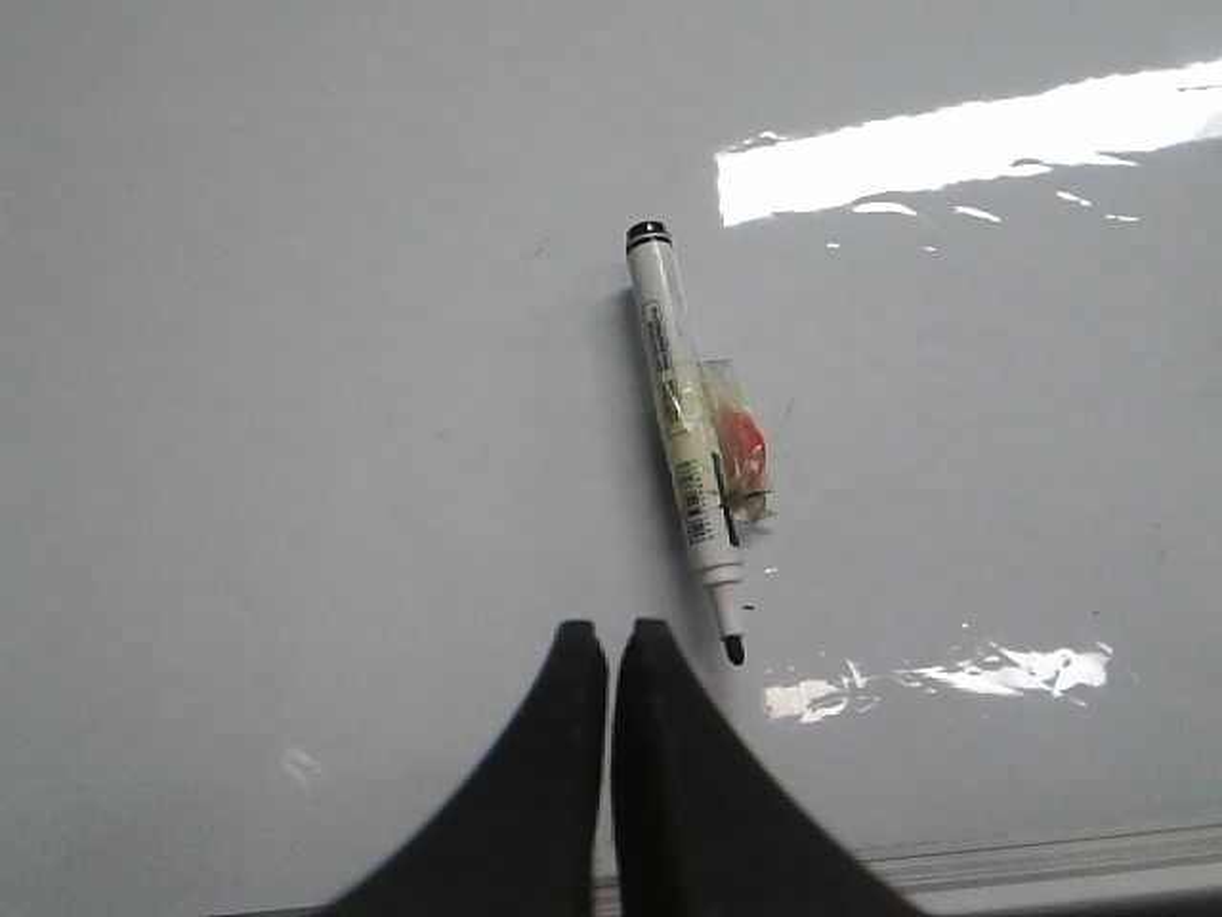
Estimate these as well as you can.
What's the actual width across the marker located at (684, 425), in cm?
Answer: 1.6 centimeters
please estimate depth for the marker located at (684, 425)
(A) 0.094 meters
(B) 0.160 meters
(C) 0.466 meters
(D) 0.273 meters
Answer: D
